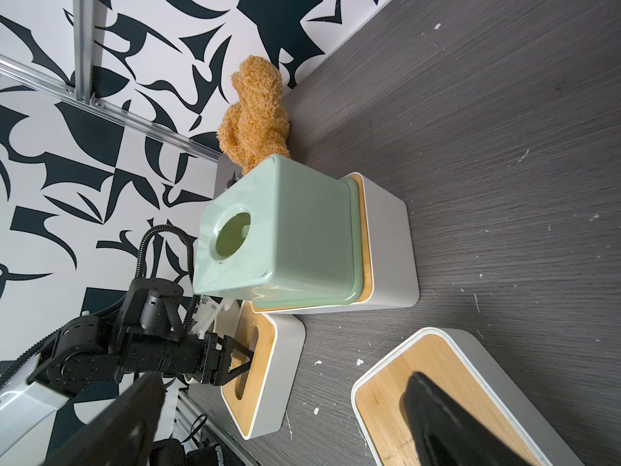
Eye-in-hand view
Is point <202, 421> nearer to the point the photo was taken from than point <472, 234>?
no
Is point <259, 356> nearer to the point the photo was taken from than point <164, 357>?
no
Is point <99, 186> nearer to the point the photo was taken from than point <588, 345>?
no
Estimate the camera's range to point <434, 367>.
231 mm
I'm wondering how far point <99, 186> is from point <202, 421>.
654 mm
For the log: distance between point <259, 356> and point <472, 234>?
341 mm
